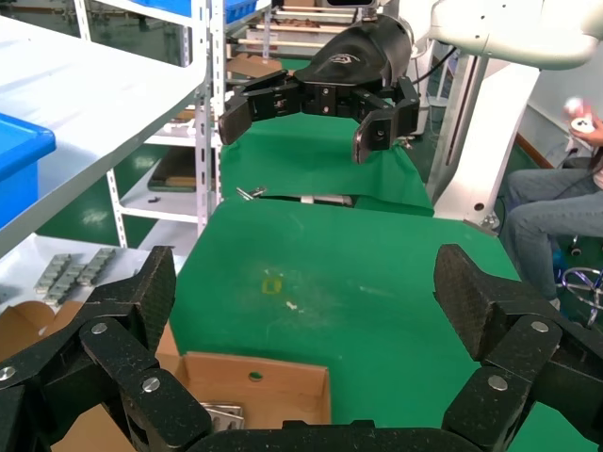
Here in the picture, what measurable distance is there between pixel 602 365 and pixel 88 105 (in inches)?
22.86

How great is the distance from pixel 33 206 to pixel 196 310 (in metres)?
0.333

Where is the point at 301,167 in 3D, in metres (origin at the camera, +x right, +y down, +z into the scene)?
(-0.001, -0.201, 1.413)

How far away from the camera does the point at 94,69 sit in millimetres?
624

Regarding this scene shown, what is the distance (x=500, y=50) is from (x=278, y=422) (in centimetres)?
54.3

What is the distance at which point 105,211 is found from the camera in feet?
7.197

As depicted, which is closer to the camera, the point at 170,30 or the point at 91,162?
the point at 91,162

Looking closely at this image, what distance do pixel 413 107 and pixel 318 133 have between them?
1.147 meters

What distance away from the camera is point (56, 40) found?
64.9 cm

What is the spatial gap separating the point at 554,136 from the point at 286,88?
340.3 centimetres

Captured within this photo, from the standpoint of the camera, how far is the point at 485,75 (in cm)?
166.2

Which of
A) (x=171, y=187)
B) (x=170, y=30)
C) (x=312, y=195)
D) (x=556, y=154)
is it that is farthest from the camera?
(x=170, y=30)

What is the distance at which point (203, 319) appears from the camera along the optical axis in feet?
1.972

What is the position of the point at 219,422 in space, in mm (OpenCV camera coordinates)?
(-92, 220, 448)

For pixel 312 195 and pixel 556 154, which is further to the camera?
pixel 556 154

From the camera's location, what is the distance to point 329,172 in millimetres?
1417

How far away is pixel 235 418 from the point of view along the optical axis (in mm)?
455

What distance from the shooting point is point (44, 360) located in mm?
92

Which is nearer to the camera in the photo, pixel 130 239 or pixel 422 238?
pixel 422 238

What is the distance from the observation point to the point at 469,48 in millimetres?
554

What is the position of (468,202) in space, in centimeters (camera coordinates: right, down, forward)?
(76.3, -10.5, 193.0)

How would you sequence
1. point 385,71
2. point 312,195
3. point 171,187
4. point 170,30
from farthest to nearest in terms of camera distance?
point 170,30 → point 171,187 → point 312,195 → point 385,71
